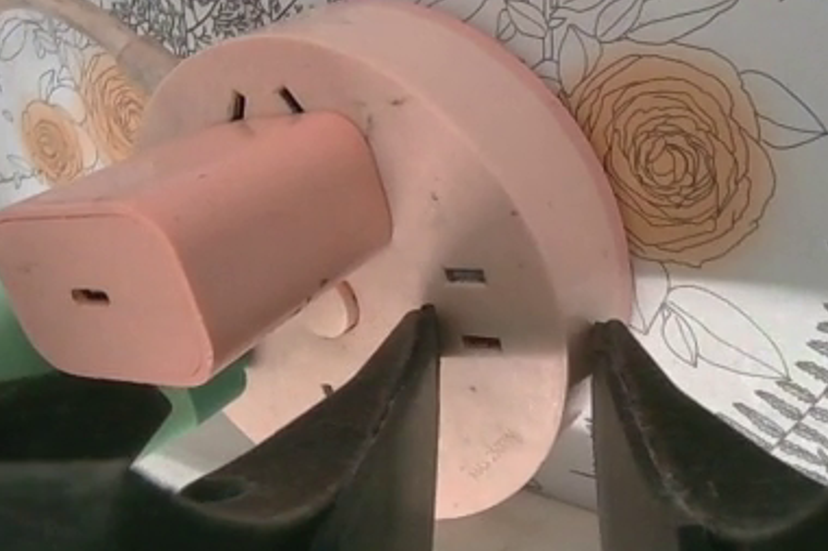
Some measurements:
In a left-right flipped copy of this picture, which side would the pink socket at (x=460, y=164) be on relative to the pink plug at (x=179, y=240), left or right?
Left.

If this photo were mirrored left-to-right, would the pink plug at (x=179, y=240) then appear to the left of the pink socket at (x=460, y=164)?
No.

